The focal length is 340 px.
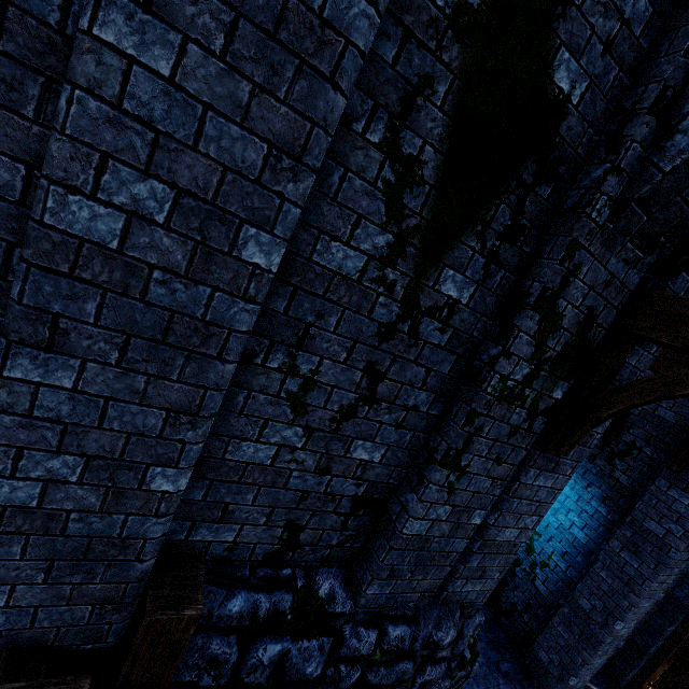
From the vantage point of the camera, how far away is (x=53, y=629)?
219cm

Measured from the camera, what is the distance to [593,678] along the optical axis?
26.5ft

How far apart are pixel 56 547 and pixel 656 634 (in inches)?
467

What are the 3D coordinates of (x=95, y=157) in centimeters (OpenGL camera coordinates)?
(-103, 77, -143)

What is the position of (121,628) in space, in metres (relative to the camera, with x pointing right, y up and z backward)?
(-1.55, -1.97, -2.39)

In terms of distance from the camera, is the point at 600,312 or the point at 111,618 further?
the point at 600,312

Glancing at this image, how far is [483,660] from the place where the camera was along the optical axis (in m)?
7.21

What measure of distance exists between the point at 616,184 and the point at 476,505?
2899 mm

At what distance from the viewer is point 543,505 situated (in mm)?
3760

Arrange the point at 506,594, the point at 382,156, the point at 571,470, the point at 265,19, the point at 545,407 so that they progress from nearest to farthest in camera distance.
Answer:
the point at 265,19, the point at 382,156, the point at 545,407, the point at 571,470, the point at 506,594

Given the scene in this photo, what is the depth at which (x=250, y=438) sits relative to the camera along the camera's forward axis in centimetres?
251

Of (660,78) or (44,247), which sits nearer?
(44,247)

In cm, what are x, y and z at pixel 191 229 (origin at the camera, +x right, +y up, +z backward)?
(-73, 55, -164)

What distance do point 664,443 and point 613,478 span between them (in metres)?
1.21

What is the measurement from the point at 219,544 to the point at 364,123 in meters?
3.20

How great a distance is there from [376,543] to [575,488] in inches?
270

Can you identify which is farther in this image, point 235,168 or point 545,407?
point 545,407

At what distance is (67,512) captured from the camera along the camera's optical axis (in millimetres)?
1944

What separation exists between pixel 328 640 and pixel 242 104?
4041 millimetres

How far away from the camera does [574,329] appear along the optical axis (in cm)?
287

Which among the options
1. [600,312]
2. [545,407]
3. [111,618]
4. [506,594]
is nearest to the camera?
[111,618]

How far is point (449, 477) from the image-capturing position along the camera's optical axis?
3016 millimetres

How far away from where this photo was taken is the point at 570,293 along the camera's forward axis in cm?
269
